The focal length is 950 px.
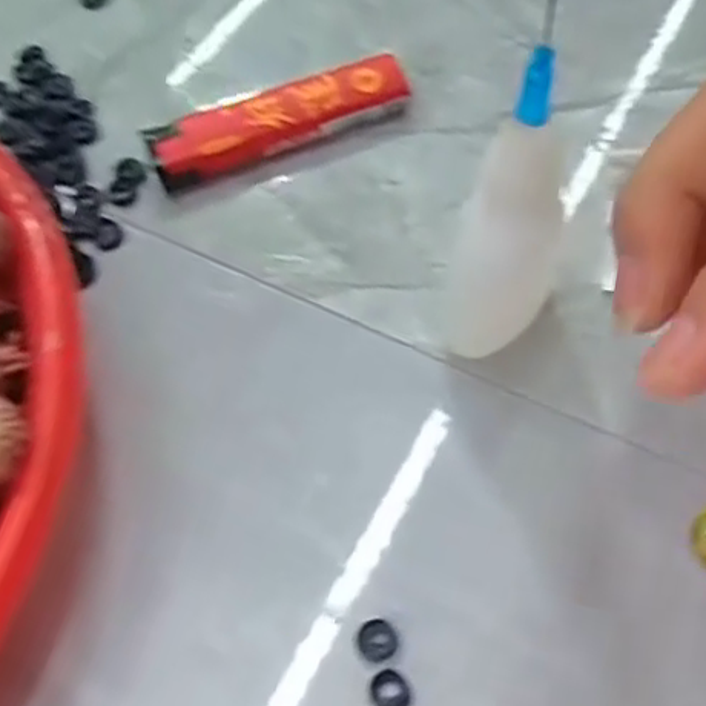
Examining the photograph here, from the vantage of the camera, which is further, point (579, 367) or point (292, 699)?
point (579, 367)

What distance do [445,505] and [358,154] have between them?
0.111 metres

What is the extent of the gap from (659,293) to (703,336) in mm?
20

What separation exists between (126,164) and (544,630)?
0.173m

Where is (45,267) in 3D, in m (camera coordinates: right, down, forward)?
(-0.073, -0.020, 0.228)

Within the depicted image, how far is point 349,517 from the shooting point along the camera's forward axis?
223mm

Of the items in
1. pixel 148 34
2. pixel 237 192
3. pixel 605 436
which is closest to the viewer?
pixel 605 436

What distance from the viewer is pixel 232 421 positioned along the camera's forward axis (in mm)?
236

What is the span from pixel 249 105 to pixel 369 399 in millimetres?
96

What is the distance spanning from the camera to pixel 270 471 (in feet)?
0.753

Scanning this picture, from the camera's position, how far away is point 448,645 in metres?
0.208

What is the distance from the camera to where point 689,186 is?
0.529 feet

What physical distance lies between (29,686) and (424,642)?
3.39 inches

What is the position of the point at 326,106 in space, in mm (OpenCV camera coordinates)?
(-8, -71, 278)

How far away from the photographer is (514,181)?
20.0cm

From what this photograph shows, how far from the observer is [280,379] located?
0.795ft

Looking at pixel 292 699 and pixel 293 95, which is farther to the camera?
pixel 293 95

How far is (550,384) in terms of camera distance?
24.2cm

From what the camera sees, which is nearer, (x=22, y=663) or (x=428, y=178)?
(x=22, y=663)

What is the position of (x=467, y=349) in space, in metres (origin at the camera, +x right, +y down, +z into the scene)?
(0.029, -0.001, 0.246)

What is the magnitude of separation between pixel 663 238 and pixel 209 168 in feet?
0.487

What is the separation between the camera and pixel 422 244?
264 millimetres

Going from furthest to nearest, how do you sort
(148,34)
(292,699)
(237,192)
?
(148,34) → (237,192) → (292,699)
